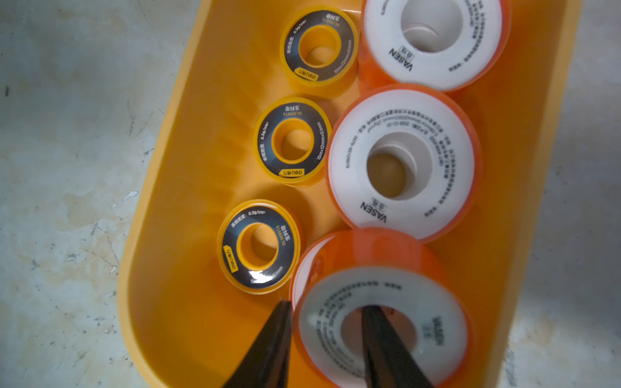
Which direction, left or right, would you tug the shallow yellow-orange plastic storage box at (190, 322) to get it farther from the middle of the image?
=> left
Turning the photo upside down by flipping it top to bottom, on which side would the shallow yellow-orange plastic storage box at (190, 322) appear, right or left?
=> left
